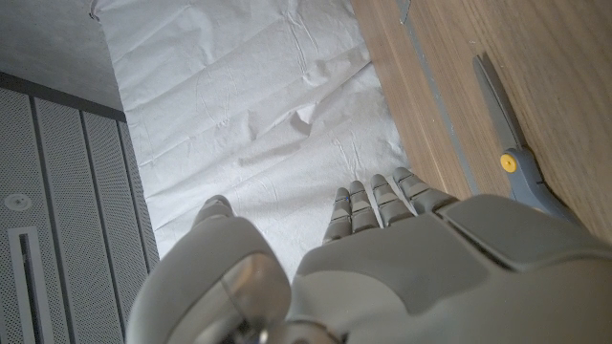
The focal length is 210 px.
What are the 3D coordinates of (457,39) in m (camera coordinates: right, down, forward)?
(0.161, -0.141, 0.227)

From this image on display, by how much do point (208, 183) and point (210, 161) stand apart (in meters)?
0.076

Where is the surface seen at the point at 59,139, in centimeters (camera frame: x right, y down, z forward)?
(-130.8, -20.8, 112.2)

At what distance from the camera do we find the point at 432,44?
0.275 metres

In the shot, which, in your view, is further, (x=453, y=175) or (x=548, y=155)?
(x=453, y=175)

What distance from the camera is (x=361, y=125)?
1.991 feet

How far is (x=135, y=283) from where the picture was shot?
1.260 m

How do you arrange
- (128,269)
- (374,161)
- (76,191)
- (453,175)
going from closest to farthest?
1. (453,175)
2. (374,161)
3. (76,191)
4. (128,269)

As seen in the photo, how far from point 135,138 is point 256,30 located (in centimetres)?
56.8

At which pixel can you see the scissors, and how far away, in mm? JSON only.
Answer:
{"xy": [517, 143], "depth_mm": 184}

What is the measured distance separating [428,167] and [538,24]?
0.308 m

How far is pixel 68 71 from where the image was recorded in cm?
109.6

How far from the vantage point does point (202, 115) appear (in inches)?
28.32

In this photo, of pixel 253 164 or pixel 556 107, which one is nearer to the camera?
pixel 556 107

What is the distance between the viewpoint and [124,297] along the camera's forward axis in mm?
1194

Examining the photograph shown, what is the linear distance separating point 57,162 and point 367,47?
5.095ft

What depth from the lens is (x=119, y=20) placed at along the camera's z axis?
81.8 cm

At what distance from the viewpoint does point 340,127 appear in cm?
60.8
